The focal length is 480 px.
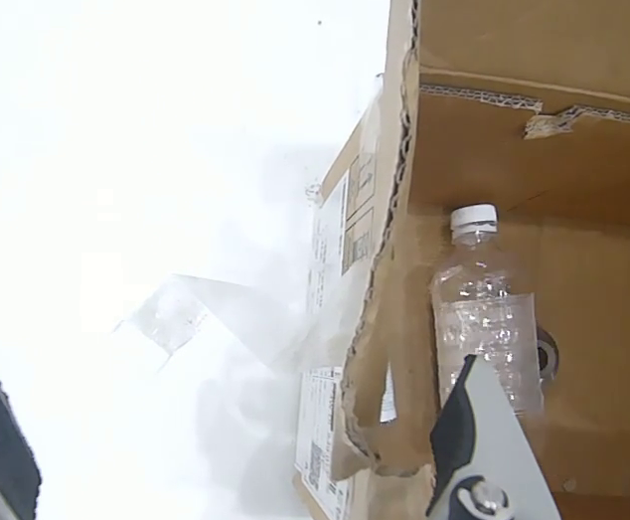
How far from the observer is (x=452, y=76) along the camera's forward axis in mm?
236

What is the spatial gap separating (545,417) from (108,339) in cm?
35.4

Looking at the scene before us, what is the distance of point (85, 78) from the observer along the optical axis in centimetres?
37.4

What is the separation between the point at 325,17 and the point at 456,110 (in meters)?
0.218

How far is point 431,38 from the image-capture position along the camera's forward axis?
21.9 cm

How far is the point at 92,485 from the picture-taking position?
319 millimetres

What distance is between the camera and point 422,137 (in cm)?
28.2

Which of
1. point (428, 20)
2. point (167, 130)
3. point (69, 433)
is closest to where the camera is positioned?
point (428, 20)

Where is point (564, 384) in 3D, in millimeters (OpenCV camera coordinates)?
(201, 101, 409)

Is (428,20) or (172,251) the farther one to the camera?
(172,251)

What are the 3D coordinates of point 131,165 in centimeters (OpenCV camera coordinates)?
(-14.3, -7.6, 36.9)

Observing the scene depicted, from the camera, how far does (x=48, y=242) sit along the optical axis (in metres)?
0.345

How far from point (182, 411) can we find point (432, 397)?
0.197 m

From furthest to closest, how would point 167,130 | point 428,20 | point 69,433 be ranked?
point 167,130
point 69,433
point 428,20

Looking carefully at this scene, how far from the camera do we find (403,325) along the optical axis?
392 mm

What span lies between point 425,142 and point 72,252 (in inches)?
10.21

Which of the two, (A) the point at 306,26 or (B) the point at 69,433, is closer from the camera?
(B) the point at 69,433

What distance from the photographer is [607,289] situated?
42.6cm

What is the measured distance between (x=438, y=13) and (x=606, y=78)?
3.43 inches

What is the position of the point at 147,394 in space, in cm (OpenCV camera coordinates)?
(-12.7, 10.1, 34.0)

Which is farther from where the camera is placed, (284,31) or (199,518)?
(284,31)

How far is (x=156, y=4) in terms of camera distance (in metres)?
0.396

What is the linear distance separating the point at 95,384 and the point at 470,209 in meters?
0.314
